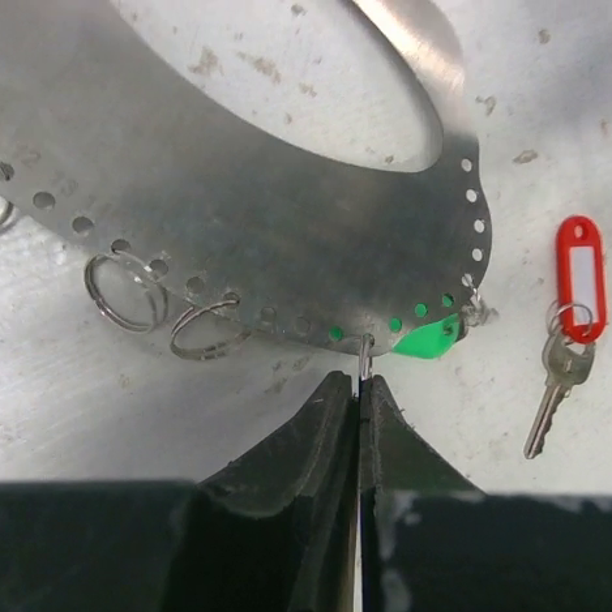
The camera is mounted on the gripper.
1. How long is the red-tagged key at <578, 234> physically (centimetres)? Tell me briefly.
Looks like 4.9 centimetres.
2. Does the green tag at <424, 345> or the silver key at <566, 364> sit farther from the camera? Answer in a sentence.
I think the silver key.
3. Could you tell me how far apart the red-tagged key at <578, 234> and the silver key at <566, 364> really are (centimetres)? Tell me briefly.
5.1 centimetres
